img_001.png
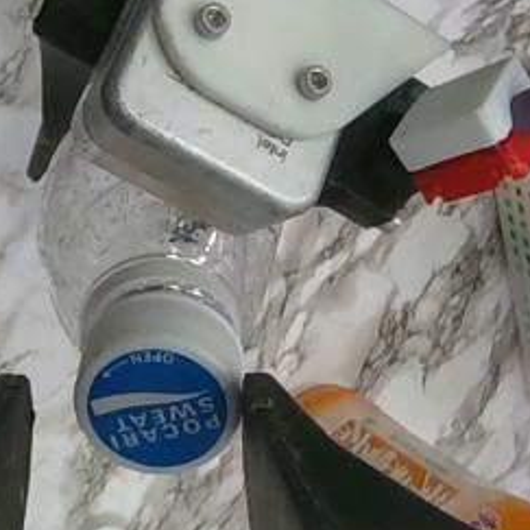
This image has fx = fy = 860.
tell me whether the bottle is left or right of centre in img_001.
left
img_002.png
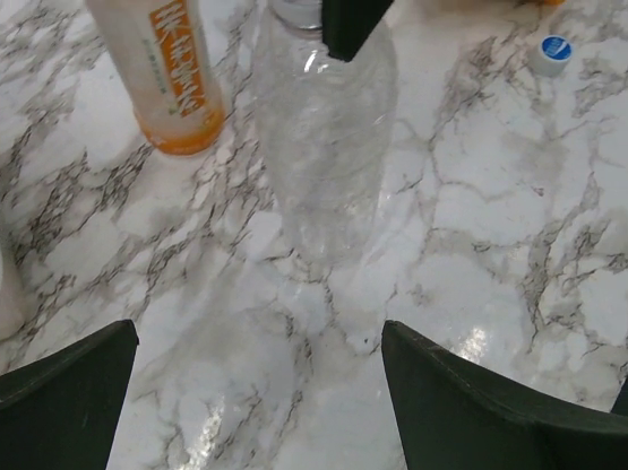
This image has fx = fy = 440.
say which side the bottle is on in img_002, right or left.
left
